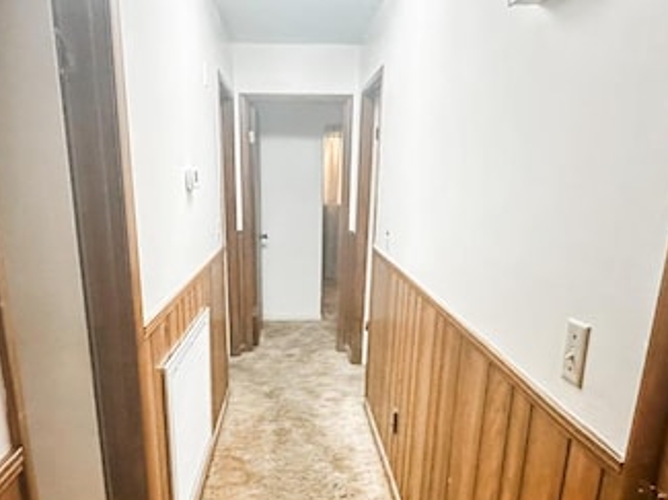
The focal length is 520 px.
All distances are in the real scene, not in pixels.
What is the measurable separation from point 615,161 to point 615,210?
8 centimetres

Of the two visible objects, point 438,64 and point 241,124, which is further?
point 241,124

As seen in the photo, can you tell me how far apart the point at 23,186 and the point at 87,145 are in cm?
19

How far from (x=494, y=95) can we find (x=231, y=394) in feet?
8.73

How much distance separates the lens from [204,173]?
2676 millimetres

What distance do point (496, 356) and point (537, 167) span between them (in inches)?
17.3

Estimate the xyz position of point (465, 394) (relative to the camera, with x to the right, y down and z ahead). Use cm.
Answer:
(37, 42, 147)

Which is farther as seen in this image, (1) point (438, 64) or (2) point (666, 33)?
(1) point (438, 64)

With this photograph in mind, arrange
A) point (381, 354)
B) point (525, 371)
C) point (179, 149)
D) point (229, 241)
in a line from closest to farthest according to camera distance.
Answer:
point (525, 371), point (179, 149), point (381, 354), point (229, 241)

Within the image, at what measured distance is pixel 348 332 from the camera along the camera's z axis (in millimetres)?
4161

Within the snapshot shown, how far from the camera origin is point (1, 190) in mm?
1255

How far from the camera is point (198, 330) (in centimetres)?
222

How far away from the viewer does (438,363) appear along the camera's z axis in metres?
1.74

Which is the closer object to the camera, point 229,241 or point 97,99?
point 97,99

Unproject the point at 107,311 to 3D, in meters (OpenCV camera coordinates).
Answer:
(-0.60, 0.17, 1.33)

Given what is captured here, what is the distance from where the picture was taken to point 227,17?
137 inches

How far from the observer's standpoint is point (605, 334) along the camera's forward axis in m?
0.87

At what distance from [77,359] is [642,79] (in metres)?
1.36

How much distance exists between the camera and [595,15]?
3.19ft

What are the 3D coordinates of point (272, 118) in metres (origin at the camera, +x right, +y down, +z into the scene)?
(-0.59, -1.16, 5.00)

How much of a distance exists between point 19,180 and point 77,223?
163 mm

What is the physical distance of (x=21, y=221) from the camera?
128cm

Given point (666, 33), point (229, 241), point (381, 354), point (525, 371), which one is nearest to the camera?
point (666, 33)
